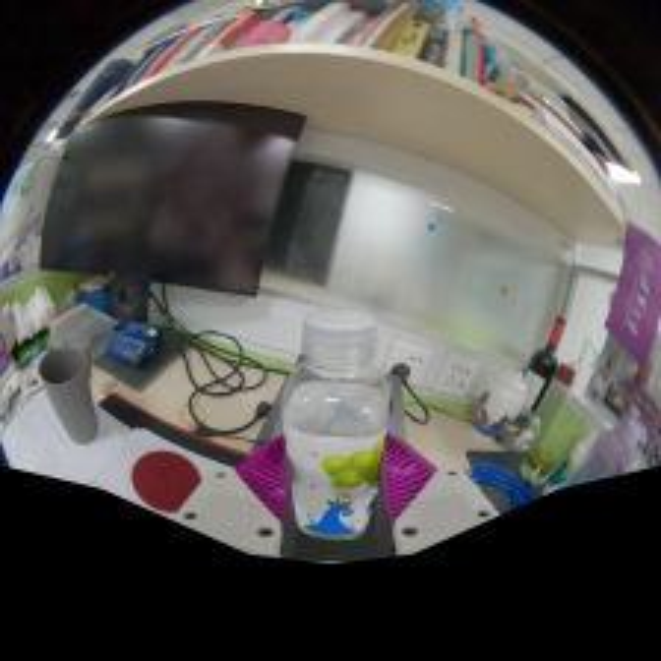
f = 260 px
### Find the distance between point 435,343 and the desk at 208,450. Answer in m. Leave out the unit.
0.421

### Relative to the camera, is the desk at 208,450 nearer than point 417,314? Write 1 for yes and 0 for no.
1

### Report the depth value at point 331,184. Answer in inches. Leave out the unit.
16.1

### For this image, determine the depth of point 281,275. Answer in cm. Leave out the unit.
46.7

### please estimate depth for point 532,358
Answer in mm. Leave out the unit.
428

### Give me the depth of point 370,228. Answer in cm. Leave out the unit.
43.2

